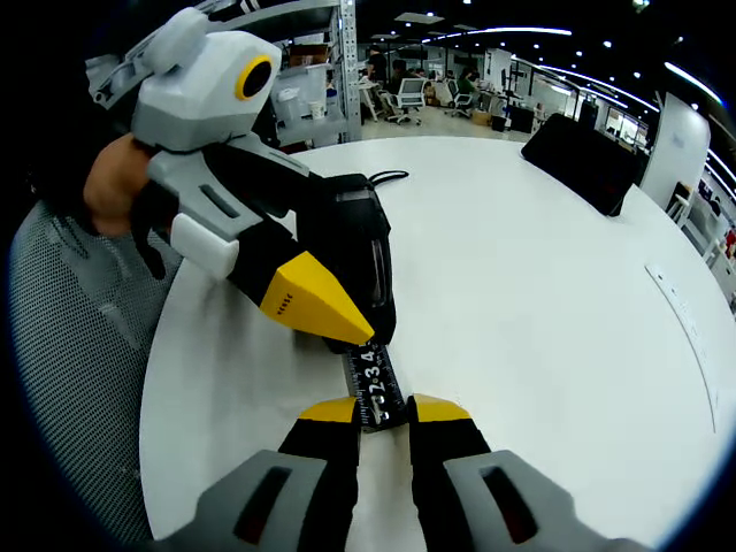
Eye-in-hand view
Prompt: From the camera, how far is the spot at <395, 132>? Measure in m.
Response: From the lens, the spot at <395, 132> is about 2.896m away.

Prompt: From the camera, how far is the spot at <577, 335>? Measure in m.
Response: From the lens, the spot at <577, 335> is about 0.138m away.

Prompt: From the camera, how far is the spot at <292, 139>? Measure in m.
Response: From the lens, the spot at <292, 139> is about 0.771m away.

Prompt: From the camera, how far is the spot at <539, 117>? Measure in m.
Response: From the lens, the spot at <539, 117> is about 3.255m away.

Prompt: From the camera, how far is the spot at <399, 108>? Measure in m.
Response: From the lens, the spot at <399, 108> is about 3.232m away.

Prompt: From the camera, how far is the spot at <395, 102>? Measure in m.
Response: From the lens, the spot at <395, 102> is about 3.051m away.

